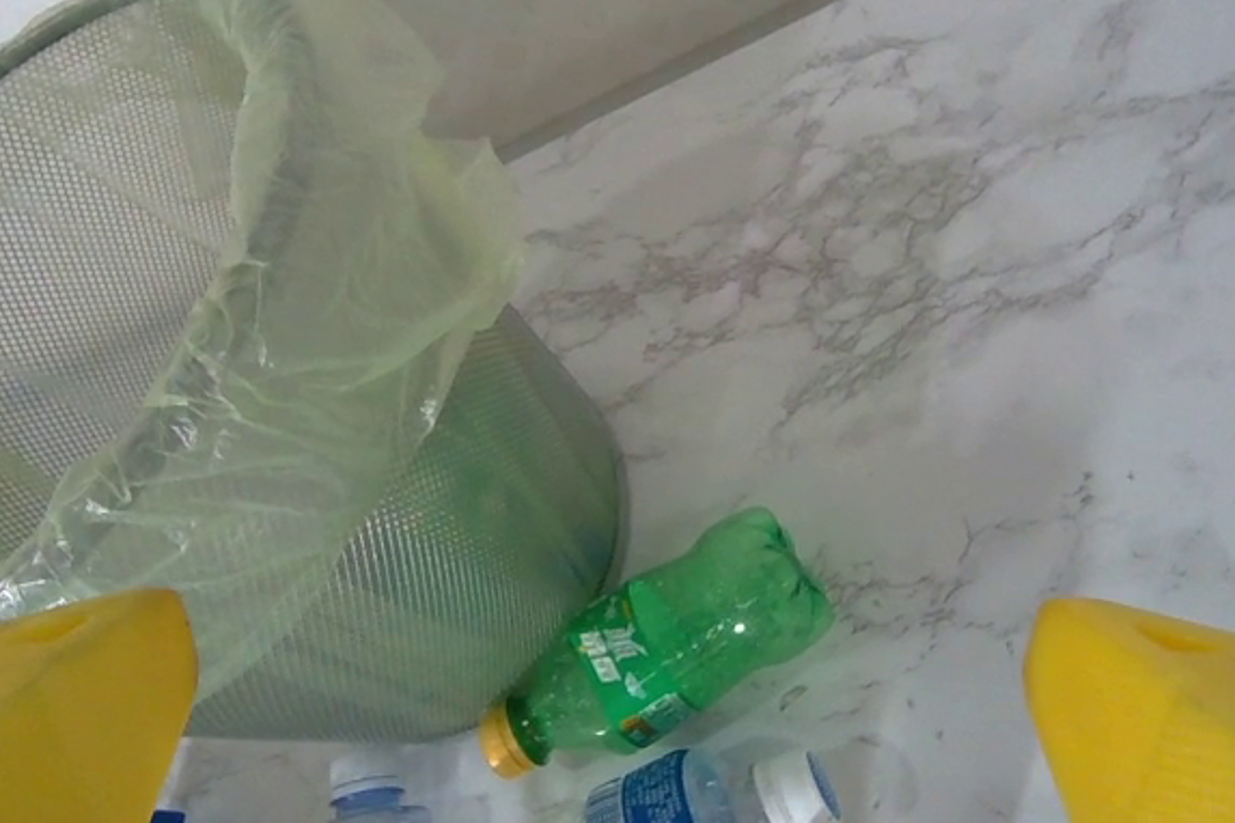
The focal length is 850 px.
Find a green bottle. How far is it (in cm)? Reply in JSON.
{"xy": [671, 640], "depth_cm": 34.0}
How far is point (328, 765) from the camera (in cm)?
44.0
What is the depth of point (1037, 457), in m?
0.370
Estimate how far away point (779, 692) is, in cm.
36.7
